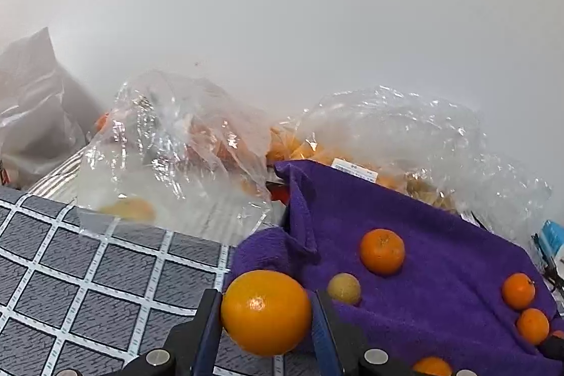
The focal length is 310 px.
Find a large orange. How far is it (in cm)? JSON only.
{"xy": [265, 311], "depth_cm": 10.4}
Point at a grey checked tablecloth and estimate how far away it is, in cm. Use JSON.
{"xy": [33, 287], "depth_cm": 15.2}
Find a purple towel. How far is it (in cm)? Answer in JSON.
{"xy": [437, 267], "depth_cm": 28.3}
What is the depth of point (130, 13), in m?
0.373
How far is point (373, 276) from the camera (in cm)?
24.5
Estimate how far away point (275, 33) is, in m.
0.384
